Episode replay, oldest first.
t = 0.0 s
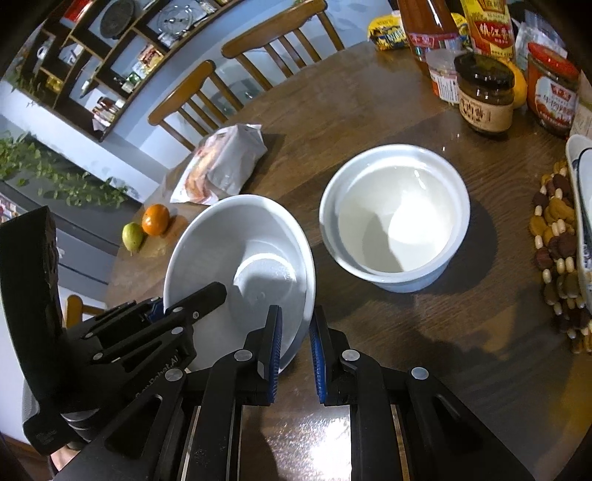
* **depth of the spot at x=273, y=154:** 29.0 cm
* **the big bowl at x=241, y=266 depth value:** 17.9 cm
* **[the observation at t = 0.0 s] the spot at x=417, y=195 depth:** 13.6 cm
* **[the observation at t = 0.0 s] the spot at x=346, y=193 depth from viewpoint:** 13.9 cm
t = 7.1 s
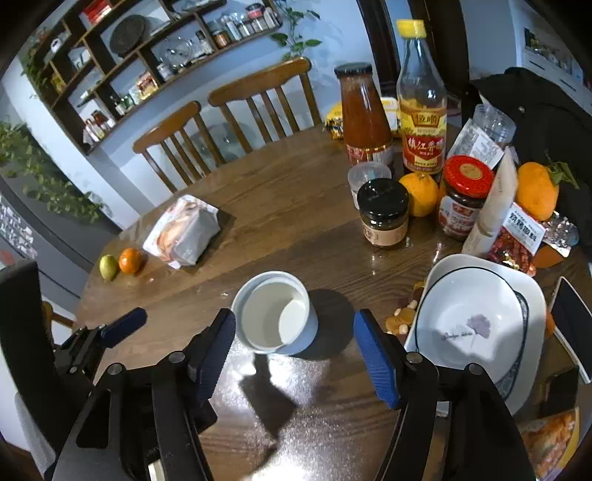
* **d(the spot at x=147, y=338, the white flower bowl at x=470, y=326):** 47.0 cm
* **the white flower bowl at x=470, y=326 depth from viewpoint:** 15.9 cm
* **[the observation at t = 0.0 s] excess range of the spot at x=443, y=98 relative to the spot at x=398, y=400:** 10.8 cm
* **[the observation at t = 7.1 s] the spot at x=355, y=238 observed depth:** 30.0 cm
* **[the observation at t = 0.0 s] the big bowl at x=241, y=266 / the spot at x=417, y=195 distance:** 14.2 cm
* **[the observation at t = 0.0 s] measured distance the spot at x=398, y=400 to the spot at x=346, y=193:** 11.8 cm
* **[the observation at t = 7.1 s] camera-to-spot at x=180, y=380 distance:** 6.5 cm
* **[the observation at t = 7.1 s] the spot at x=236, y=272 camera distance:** 33.9 cm
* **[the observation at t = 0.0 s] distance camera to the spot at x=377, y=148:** 12.5 cm
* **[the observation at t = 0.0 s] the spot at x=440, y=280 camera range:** 13.6 cm
